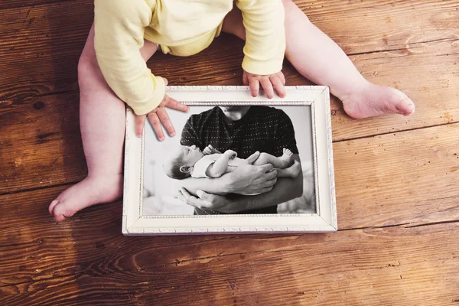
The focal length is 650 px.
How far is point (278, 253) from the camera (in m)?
0.947
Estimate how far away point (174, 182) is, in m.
0.937
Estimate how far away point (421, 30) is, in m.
1.013
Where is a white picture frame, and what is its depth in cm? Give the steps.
Pixel: (236, 220)
Opposite edges: (124, 191), (332, 151)
Size in the image = √((332 − 124)² + (191 − 151)²) = 212 px
Actual size ≈ 30.5 cm
Distance from the camera = focal length × actual size / size in the image = 650 × 30.5 / 212 = 93.5 cm
